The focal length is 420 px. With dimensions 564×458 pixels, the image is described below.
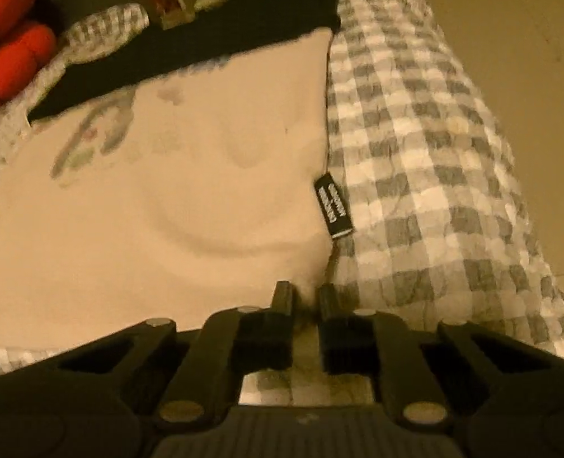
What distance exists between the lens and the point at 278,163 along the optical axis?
25.1 cm

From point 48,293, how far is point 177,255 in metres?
0.111

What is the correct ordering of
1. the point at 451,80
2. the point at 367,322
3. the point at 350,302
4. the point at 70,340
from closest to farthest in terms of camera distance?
1. the point at 367,322
2. the point at 350,302
3. the point at 70,340
4. the point at 451,80

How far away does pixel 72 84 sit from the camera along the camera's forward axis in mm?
471

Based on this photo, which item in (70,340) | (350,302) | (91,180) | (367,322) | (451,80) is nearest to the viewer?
(367,322)

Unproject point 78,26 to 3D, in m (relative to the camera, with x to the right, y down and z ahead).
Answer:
(-0.445, -0.422, 0.742)

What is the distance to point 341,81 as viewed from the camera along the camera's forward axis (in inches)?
11.53

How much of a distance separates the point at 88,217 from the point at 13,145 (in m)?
0.274

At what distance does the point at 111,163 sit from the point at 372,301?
9.70 inches

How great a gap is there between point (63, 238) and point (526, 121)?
82.4 cm

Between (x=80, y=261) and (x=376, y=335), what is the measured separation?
23.8 centimetres

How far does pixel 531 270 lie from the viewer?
7.95 inches

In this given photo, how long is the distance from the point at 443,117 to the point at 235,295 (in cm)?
17.1

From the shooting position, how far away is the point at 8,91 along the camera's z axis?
616 millimetres

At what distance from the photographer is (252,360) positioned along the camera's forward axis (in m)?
0.094

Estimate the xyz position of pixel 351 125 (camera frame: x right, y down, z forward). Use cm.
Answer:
(4.4, -6.6, 25.8)

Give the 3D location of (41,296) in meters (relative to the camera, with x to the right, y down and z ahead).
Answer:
(-0.170, 0.051, 0.258)

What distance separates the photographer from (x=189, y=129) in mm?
311

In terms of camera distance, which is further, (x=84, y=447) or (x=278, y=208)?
(x=278, y=208)

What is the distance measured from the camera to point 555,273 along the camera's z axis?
1.740 feet

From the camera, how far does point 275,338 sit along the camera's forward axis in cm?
9.5

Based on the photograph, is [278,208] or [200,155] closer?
[278,208]

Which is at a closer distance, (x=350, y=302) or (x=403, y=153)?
(x=350, y=302)
